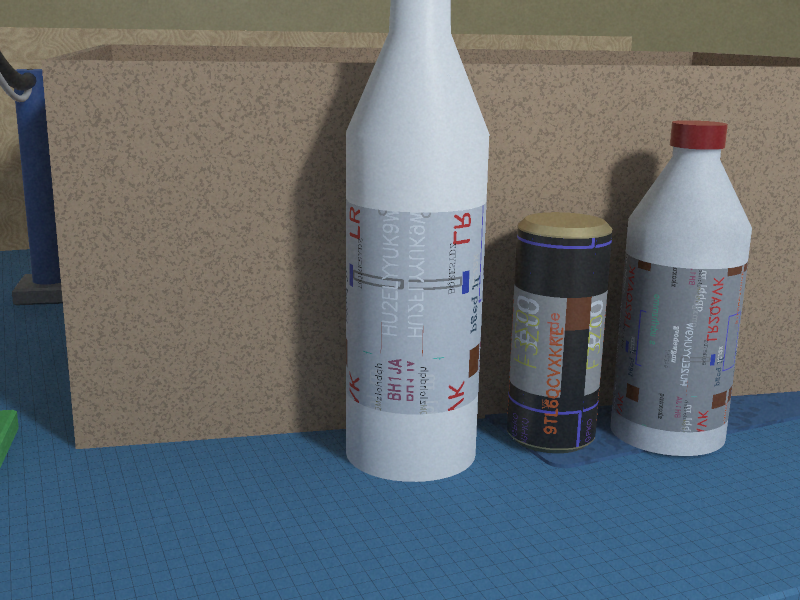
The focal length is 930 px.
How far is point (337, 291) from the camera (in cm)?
55.1
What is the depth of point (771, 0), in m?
3.53
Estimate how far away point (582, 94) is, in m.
0.55
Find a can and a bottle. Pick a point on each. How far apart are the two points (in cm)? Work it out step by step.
Can: pixel (558, 330), depth ≈ 51.8 cm
Bottle: pixel (682, 301), depth ≈ 51.8 cm
Difference in the image plane ≈ 7.1 cm
Depth difference = 51.8 − 51.8 = 0.0 cm
Straight-line distance = √(difference in the image plane² + depth difference²) = √(7.1² + 0.0²) = 7.1 cm
